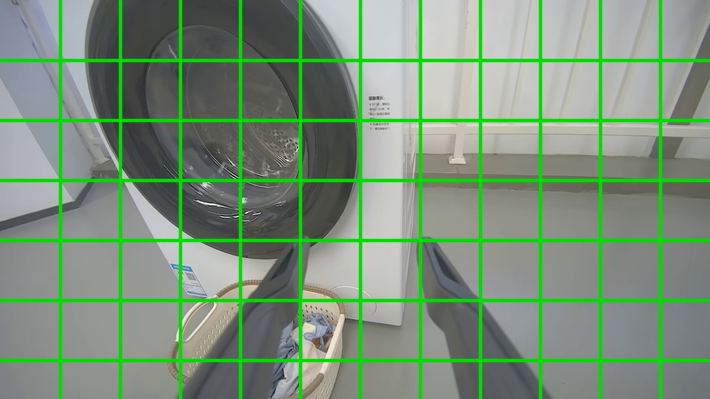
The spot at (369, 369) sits 21.0 inches from the camera.
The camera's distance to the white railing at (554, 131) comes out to 41.6 inches.
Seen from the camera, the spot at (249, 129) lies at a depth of 19.1 inches.
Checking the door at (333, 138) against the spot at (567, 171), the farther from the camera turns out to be the spot at (567, 171).
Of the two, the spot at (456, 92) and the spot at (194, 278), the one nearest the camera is the spot at (194, 278).
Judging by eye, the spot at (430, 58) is 42.5 inches from the camera.
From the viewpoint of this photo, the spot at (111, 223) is 45.4 inches away.
